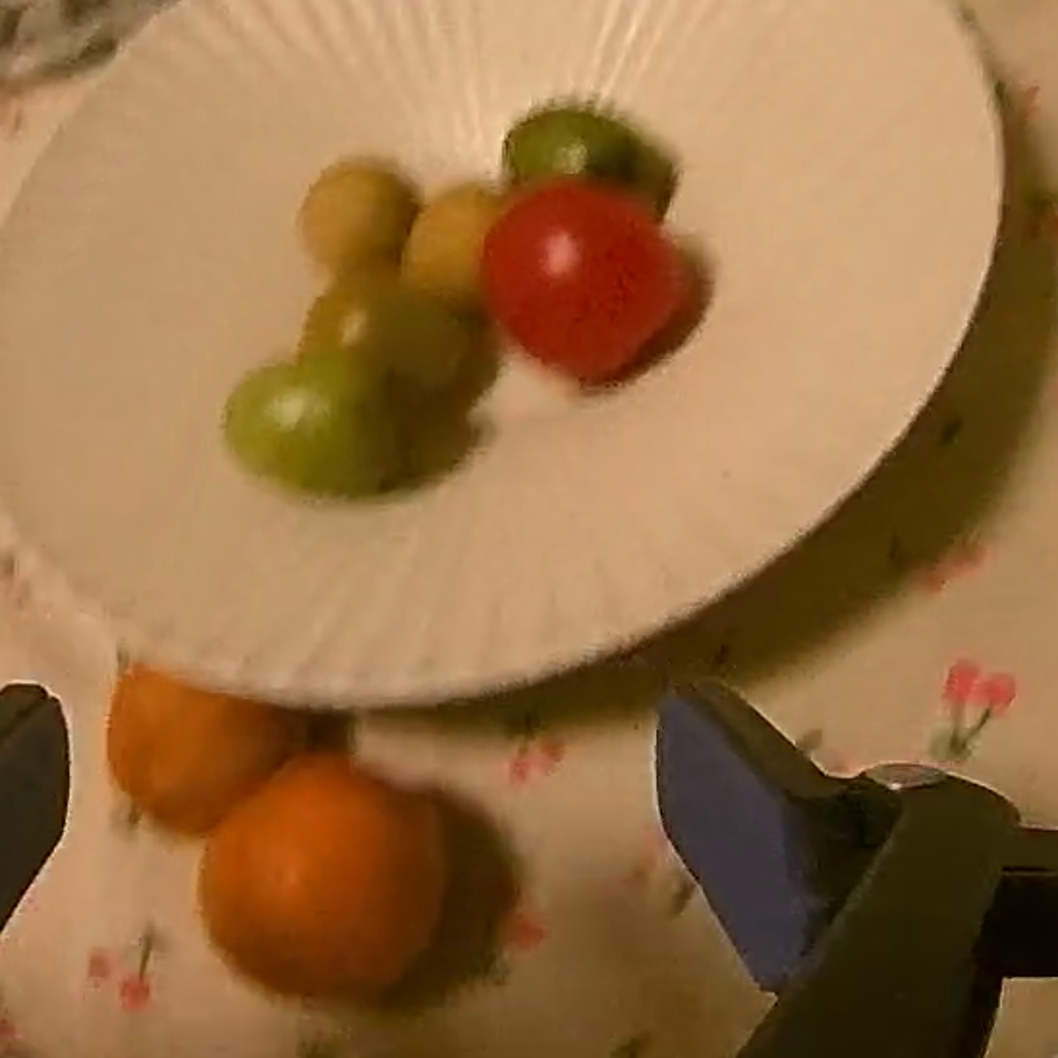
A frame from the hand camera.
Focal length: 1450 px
Question: Once the image is turned upside down by a half-turn rotation, is the orange @ x=325, y=883 on the left or right of the red tomato @ x=582, y=280?
Answer: right

Question: For the quickest grab of the white ribbed plate @ x=819, y=97, should the gripper parked at the left or right edge of the picture be used?
Answer: right

Question: Which side of the red tomato @ x=582, y=280, left or right from the camera's view, can a gripper come in from sideways with no risk of bumping the orange @ x=325, y=883?
Answer: right

Question: If a label said the orange @ x=325, y=883 is shorter than the white ribbed plate @ x=819, y=97, would the label be inaccurate?
Answer: no

